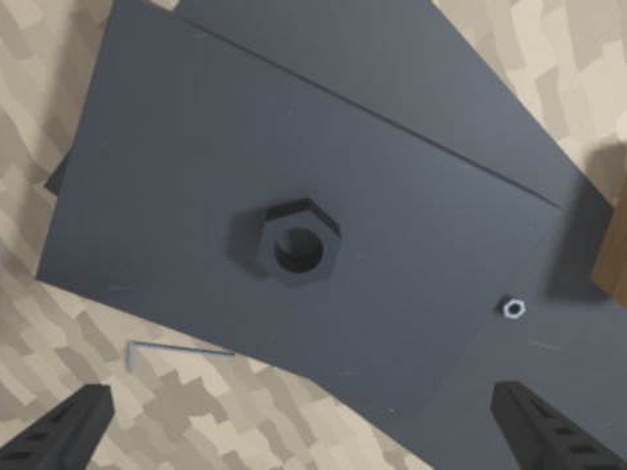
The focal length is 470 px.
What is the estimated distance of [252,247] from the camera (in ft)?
0.827

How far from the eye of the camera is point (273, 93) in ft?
0.729

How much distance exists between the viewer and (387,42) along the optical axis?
0.803 feet

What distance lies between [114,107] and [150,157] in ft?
0.091

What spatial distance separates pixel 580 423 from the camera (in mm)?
347

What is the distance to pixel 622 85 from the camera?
25.6cm

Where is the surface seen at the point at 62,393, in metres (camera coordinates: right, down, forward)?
(-0.176, 0.111, 0.328)

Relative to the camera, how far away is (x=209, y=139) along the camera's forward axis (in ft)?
0.754

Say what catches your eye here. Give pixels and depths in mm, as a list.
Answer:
- nut [306,264]: 244 mm
- box [254,148]: 232 mm
- hex key [170,349]: 312 mm

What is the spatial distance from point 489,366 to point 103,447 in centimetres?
28.7

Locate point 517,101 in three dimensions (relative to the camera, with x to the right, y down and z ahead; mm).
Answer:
(114, -74, 257)

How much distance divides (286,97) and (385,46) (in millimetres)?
65

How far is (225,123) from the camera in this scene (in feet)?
0.745

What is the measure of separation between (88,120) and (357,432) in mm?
275

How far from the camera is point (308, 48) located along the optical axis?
245 mm
